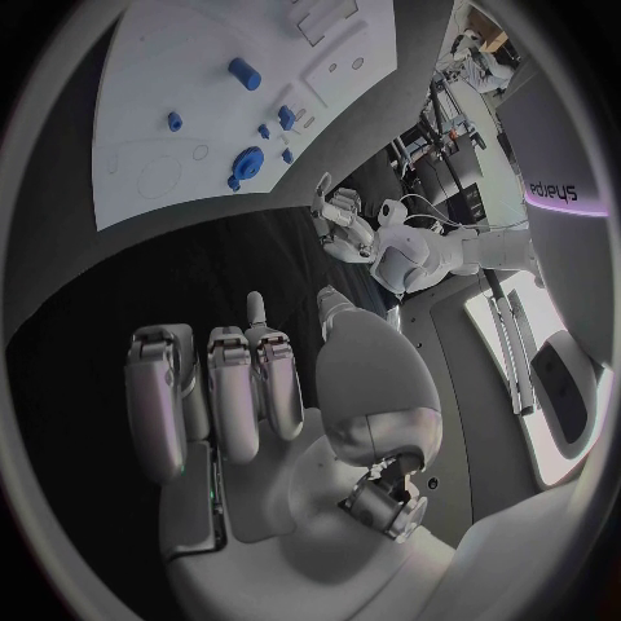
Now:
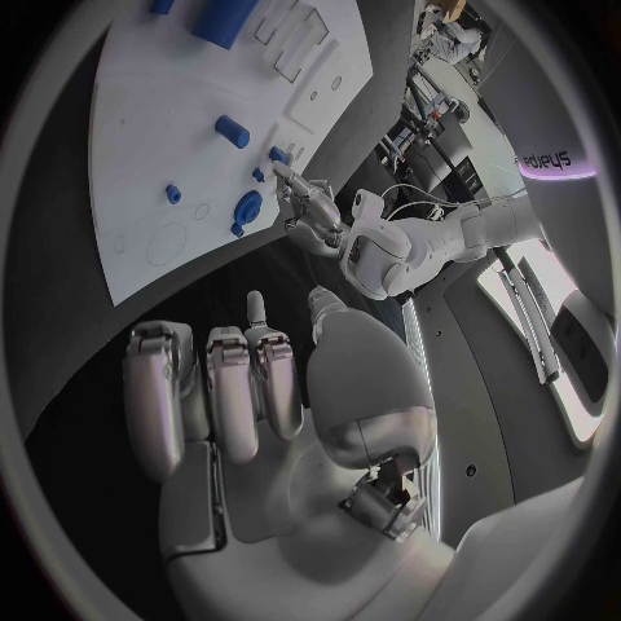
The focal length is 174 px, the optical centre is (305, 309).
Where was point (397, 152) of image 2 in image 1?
[408, 159]
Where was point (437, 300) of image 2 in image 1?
[423, 314]
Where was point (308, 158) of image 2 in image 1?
[318, 131]
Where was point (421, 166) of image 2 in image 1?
[429, 177]
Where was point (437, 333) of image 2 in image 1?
[418, 344]
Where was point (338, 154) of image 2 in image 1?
[348, 138]
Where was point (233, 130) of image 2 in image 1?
[246, 72]
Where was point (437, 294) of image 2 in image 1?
[424, 307]
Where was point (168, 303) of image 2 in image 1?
[153, 243]
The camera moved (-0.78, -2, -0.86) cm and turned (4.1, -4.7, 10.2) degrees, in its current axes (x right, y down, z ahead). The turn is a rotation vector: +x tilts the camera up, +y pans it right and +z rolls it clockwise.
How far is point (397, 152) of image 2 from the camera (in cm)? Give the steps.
Same point in image 1: (408, 159)
Lens distortion: too large to triangulate
Depth by eye ≈ 107.6 cm
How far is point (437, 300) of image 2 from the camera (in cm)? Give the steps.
Same point in image 1: (423, 314)
Lens distortion: too large to triangulate
Depth by eye ≈ 217.2 cm
